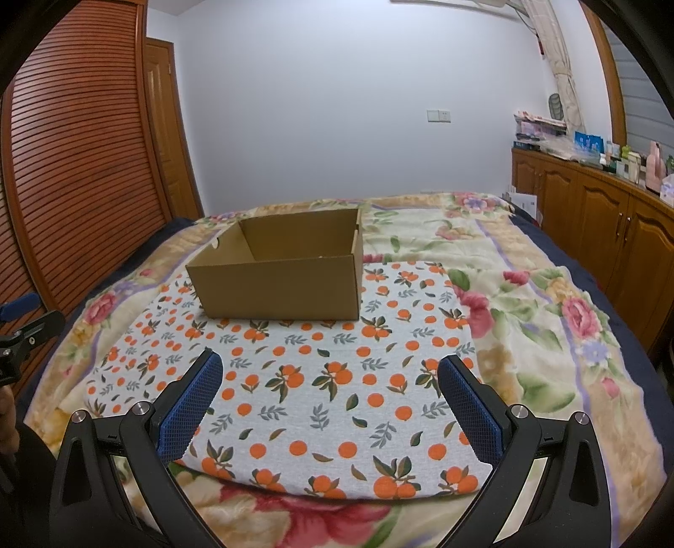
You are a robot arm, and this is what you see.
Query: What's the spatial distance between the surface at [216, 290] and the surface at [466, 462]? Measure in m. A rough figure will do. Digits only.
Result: 0.47
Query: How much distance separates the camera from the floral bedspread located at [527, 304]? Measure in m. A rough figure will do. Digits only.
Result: 0.41
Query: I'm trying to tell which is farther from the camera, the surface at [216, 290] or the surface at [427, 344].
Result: surface at [216, 290]
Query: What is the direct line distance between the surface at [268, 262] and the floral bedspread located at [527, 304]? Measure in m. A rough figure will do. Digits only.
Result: 0.50
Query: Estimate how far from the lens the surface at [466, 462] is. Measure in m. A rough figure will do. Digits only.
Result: 0.20
